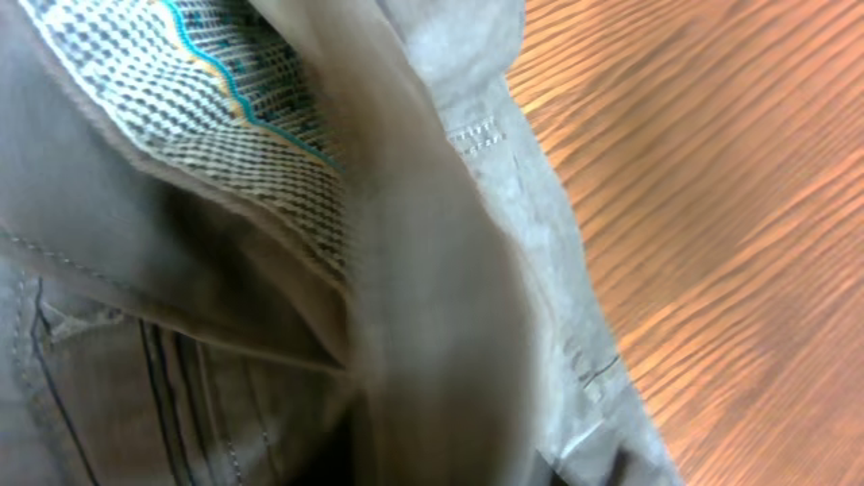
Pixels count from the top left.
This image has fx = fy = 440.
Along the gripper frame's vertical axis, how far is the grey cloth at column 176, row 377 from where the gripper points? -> down by 4.1 centimetres
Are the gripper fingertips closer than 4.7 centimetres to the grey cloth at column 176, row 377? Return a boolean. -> false
